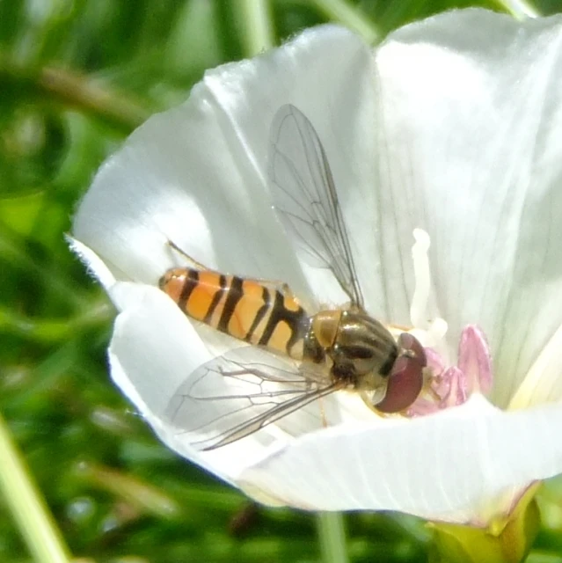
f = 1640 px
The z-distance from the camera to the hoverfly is 5.8 centimeters.
